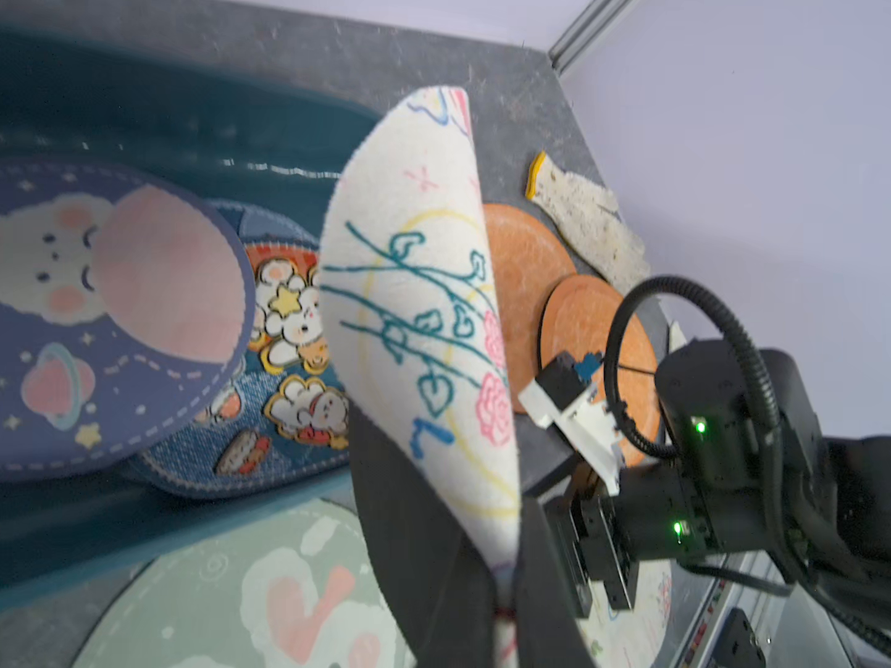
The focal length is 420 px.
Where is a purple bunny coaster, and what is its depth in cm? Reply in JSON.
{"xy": [73, 286], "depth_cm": 23.4}
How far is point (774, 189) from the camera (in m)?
0.529
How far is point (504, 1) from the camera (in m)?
0.528
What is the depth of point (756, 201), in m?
0.544
